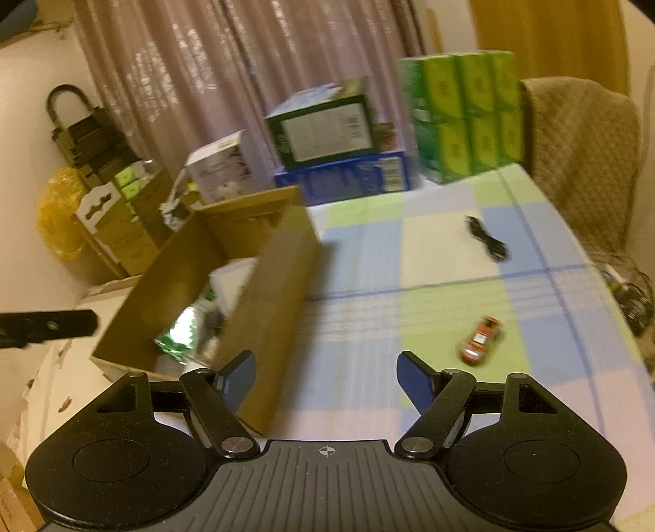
**What's the distance to the spot at x=186, y=240 from the camera position? Reply in plain English.**
The camera depth at the spot at x=186, y=240 is 49.5 cm.

**Camera-wise, the spot at x=338, y=404 or the spot at x=236, y=50, which is closer? Reply in plain English.**
The spot at x=338, y=404 and the spot at x=236, y=50 differ in depth, and the closer of them is the spot at x=338, y=404.

**The spot at x=414, y=110 — depth? Reply in plain English.**
Measured from the camera, the spot at x=414, y=110 is 51.4 cm away.

**How far off is the spot at x=441, y=97 from whoever took this picture? Reply in plain English.**
The distance from the camera to the spot at x=441, y=97 is 46.1 cm.

**how far the spot at x=488, y=44 from the spot at x=338, y=404
Reply in plain English.**
In the real scene, the spot at x=488, y=44 and the spot at x=338, y=404 are separated by 78.5 cm, point to point.

**Estimate depth: the spot at x=197, y=196. Reply in plain English.**
Looking through the camera, the spot at x=197, y=196 is about 116.6 cm away.

**Please tell me the depth of the spot at x=488, y=44 as seen from the camera. Reply in plain English.**
The distance between the camera and the spot at x=488, y=44 comes out to 46.8 cm.

